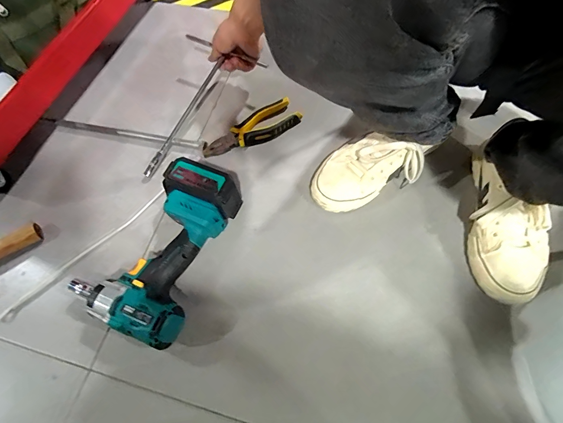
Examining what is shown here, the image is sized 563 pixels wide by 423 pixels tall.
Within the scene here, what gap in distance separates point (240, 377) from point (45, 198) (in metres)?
0.433

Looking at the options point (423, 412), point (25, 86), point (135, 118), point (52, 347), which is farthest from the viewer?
point (135, 118)

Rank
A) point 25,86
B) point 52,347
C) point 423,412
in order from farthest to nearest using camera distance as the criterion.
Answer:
1. point 25,86
2. point 52,347
3. point 423,412

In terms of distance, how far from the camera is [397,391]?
0.408m

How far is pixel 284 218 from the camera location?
0.519m

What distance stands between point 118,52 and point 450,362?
0.839 m

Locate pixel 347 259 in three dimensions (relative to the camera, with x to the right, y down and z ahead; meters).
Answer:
(0.099, 0.072, 0.484)

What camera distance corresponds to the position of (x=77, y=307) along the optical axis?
457 millimetres

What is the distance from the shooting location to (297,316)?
0.454m

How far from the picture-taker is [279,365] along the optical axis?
1.392ft

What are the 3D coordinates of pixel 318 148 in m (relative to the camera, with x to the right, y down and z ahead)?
(0.065, -0.110, 0.567)

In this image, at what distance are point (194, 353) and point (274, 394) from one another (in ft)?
0.388

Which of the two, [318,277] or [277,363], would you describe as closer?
[277,363]

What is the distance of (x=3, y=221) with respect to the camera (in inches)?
19.83

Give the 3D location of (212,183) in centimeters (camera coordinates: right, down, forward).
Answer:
(-9.9, -4.1, 46.1)

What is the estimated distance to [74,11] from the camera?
0.581m

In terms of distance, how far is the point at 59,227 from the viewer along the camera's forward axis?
20.17 inches

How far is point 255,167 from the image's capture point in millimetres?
562

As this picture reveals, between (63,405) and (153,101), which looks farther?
(153,101)

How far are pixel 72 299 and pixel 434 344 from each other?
1.656ft

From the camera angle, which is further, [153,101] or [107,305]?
[153,101]

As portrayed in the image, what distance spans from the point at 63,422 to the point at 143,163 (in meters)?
0.384

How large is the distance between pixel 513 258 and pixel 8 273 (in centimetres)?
71.0
